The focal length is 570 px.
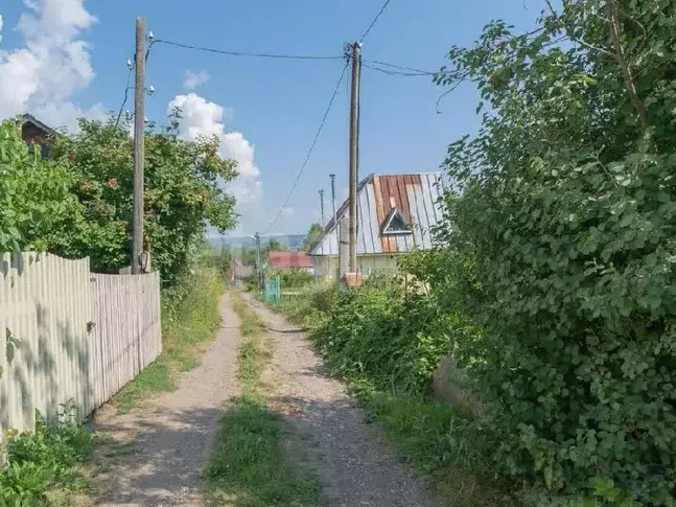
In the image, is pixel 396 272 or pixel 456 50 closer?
pixel 456 50

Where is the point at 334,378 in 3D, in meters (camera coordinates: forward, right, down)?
(8.85, -0.07, 1.95)

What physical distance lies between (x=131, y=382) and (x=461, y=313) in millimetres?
5493

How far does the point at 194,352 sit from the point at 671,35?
9.79 metres

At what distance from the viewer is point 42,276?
4.76 meters

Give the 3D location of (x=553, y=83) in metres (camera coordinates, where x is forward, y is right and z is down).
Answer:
(3.69, 1.31, -1.05)

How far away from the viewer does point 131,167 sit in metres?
11.8

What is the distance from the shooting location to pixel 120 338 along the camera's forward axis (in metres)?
7.54

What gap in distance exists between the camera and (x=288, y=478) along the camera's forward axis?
4.48 meters

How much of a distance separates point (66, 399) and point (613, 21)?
206 inches

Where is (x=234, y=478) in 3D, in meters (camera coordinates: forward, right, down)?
(4.39, -0.82, 1.77)

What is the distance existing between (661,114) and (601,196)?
30.8 inches

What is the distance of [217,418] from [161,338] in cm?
555

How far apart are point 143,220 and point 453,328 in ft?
26.2

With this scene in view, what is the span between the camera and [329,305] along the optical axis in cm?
1504

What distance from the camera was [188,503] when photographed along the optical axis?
395 cm

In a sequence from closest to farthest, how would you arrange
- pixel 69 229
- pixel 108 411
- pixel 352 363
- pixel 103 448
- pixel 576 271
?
pixel 576 271 → pixel 103 448 → pixel 108 411 → pixel 352 363 → pixel 69 229

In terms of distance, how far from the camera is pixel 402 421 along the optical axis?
5961 millimetres

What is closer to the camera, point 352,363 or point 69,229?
point 352,363

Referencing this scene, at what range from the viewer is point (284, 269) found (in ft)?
156

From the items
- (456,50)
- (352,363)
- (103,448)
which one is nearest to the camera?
(456,50)

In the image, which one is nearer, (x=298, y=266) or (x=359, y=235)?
(x=359, y=235)

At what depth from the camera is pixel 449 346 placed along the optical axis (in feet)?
15.6
